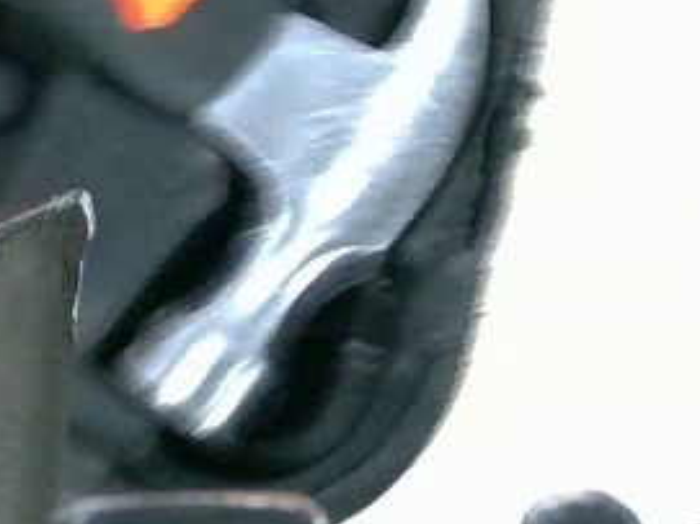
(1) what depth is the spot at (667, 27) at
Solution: 186 mm.
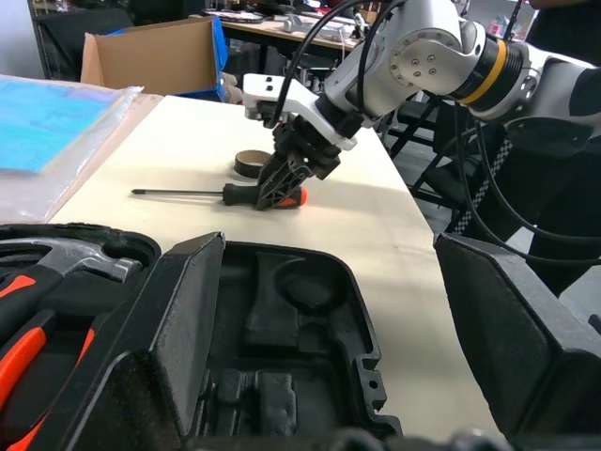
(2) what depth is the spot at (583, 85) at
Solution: 266 mm.
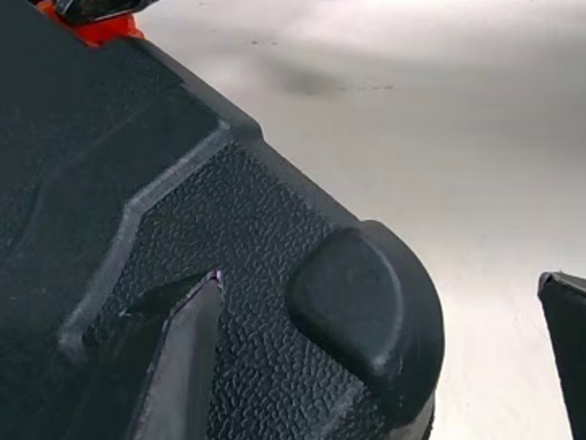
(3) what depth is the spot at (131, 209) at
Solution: 119 mm.
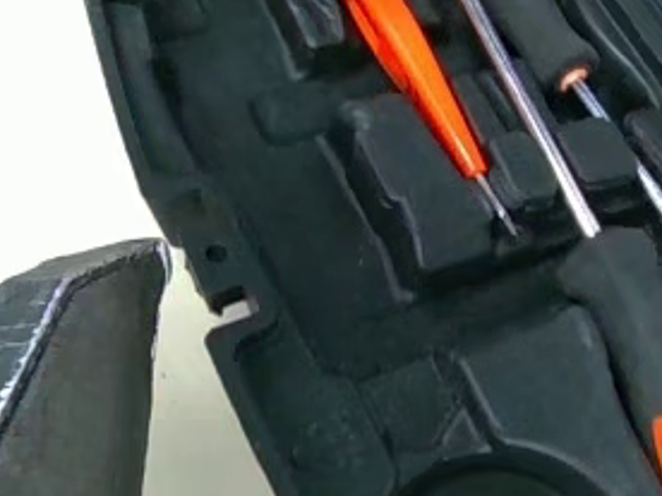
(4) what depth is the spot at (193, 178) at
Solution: 219 mm.
